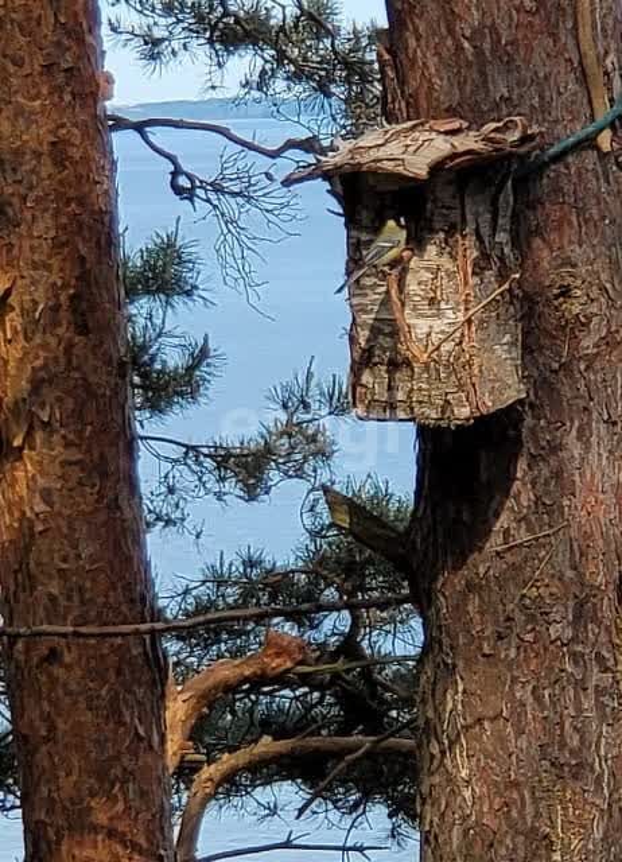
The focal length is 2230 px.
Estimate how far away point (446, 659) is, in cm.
322.2
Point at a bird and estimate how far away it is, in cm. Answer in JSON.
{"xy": [380, 251], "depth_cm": 296.0}
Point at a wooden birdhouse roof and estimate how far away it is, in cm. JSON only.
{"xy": [423, 150], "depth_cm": 289.8}
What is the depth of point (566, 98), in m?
3.135
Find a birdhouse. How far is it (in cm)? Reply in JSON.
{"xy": [436, 271], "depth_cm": 296.1}
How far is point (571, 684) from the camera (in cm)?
312.2
